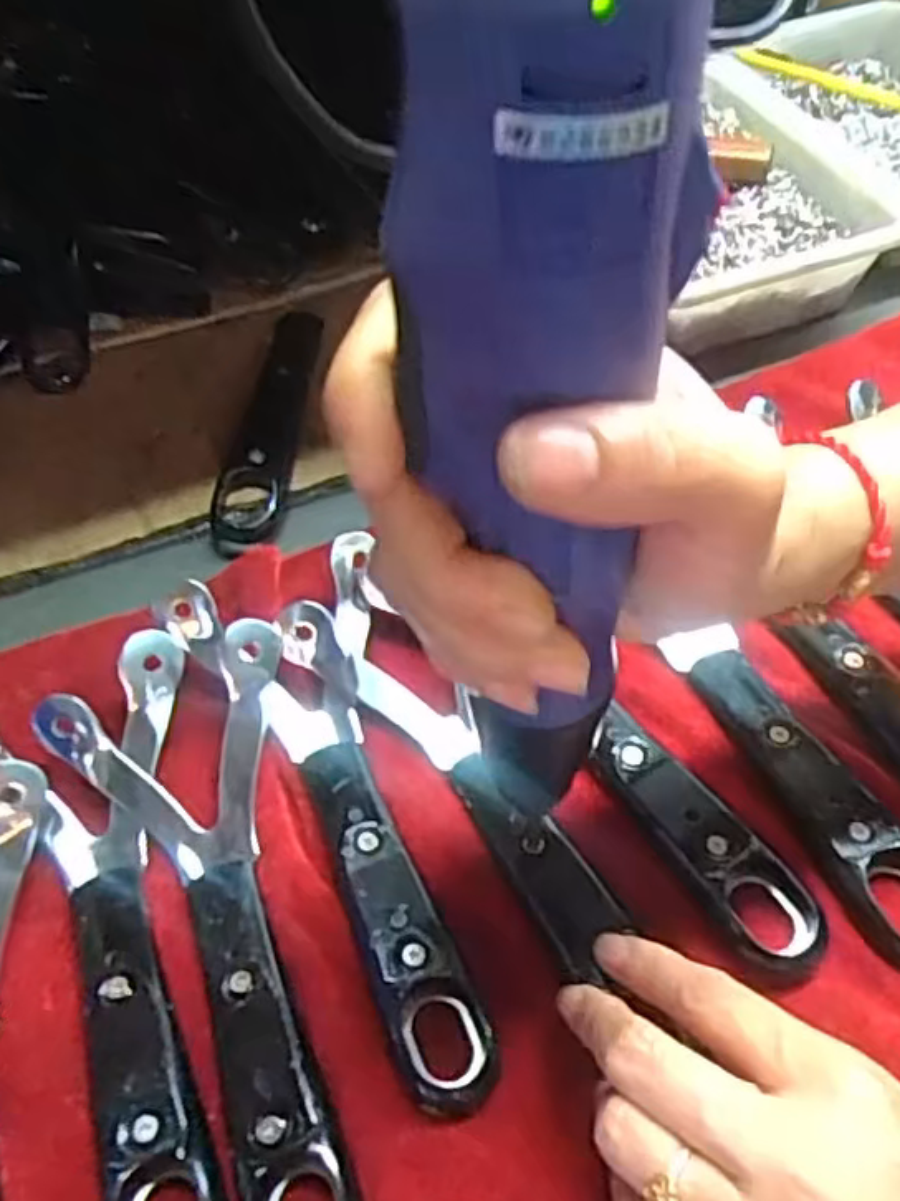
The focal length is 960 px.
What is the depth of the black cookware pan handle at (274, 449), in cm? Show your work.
Endpoints: (302, 309), (231, 559)
True span ≈ 12.1 cm
Apparent span = √((302 - 231)² + (559 - 309)²) = 260 px
Depth = focal length × true span / apparent span = 960 × 12.1 / 260 = 44.7 cm
